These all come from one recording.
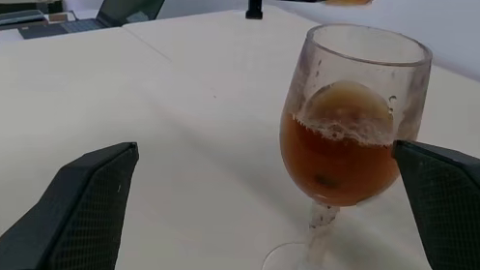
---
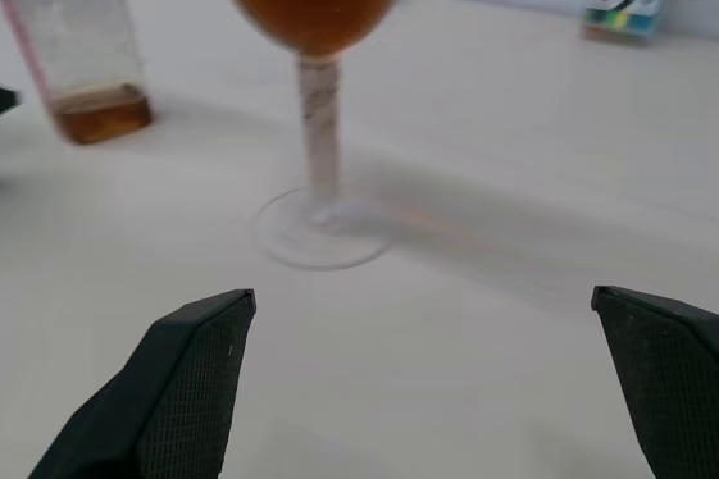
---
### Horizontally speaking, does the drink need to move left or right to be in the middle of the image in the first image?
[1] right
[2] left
2

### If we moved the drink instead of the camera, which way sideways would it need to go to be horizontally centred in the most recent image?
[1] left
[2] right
2

